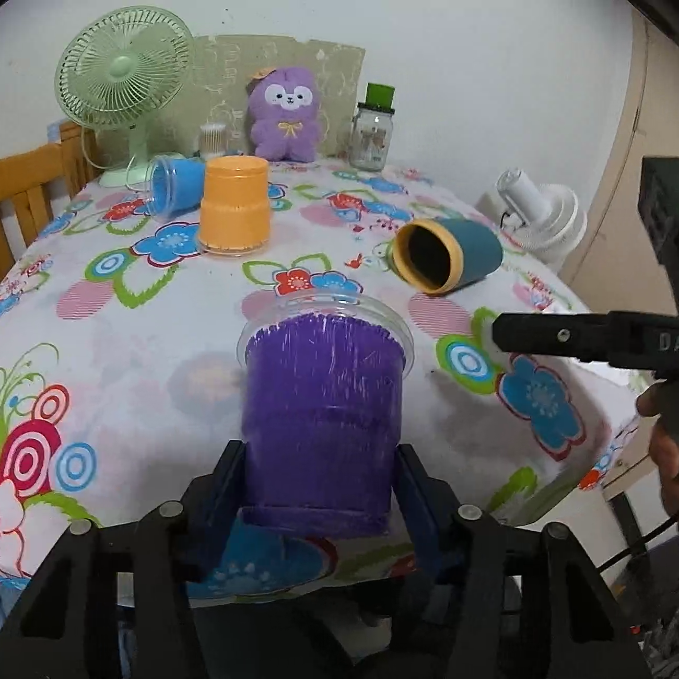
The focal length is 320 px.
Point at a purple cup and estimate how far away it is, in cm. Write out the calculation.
Location: (327, 361)
Edge pixels: (244, 408), (401, 419)
Size in the image = √((401 - 244)² + (419 - 408)²) = 157 px
True size ≈ 5.7 cm
Distance = focal length · true size / size in the image = 320 · 5.7 / 157 = 11.6 cm
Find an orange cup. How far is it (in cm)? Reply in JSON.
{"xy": [234, 206], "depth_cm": 22.8}
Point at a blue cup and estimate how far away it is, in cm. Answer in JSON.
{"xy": [176, 180], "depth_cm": 27.1}
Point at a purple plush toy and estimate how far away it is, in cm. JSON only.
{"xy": [283, 104], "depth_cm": 44.4}
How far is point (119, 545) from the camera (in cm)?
6.4
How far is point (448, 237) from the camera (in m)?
0.22
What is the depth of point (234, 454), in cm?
10.4
